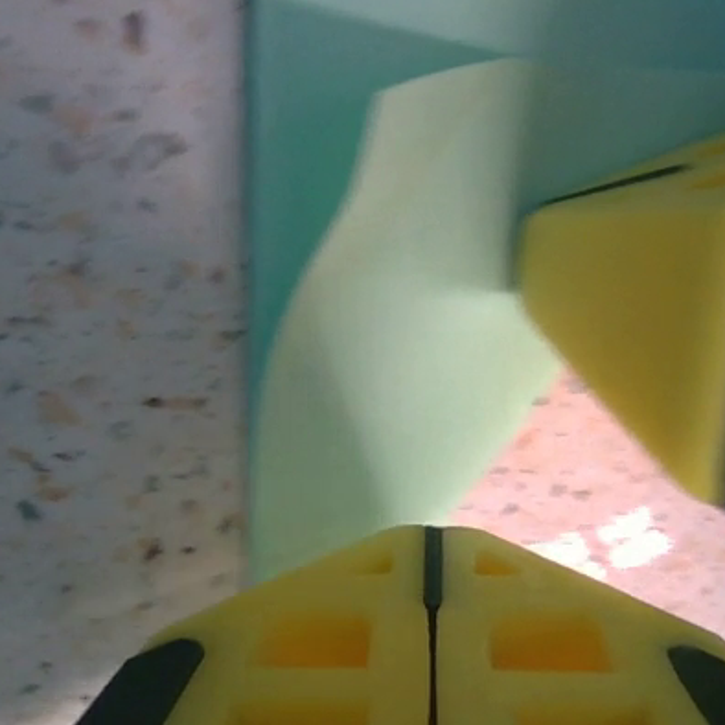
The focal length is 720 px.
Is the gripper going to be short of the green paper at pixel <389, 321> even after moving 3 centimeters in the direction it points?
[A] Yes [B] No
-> B
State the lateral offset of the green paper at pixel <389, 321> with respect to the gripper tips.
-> 0.6 centimeters to the left
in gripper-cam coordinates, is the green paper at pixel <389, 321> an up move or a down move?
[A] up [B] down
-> A
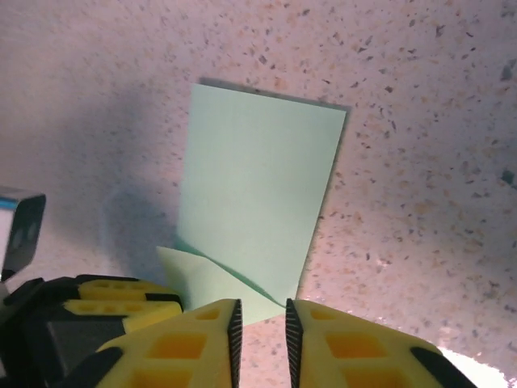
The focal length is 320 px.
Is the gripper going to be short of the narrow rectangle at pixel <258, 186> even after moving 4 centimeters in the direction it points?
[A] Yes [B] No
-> A
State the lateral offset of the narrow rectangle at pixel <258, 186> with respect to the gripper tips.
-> 0.2 centimeters to the left
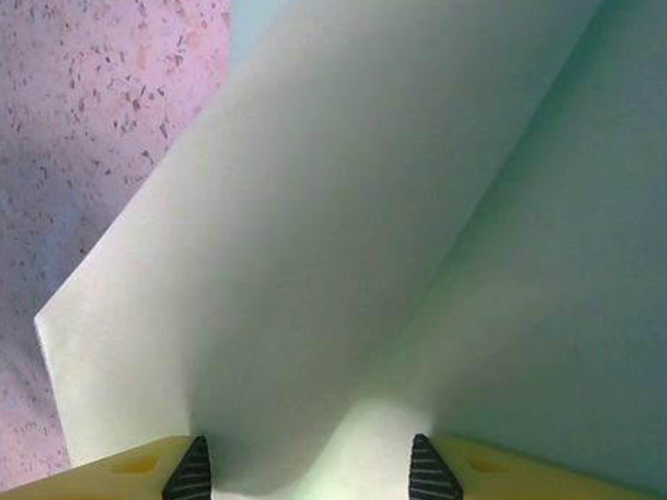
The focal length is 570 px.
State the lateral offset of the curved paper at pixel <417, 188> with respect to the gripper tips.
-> 1.5 centimeters to the right
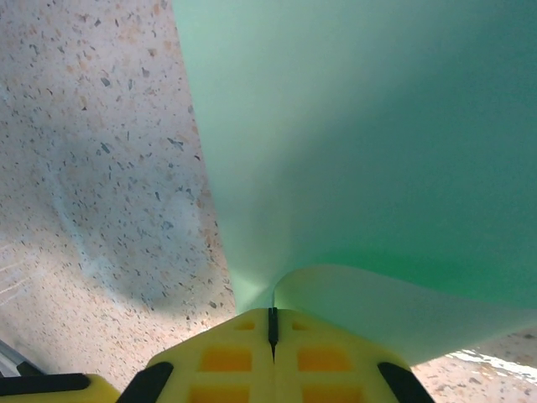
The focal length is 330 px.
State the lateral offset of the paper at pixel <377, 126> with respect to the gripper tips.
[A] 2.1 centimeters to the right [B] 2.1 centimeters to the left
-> A
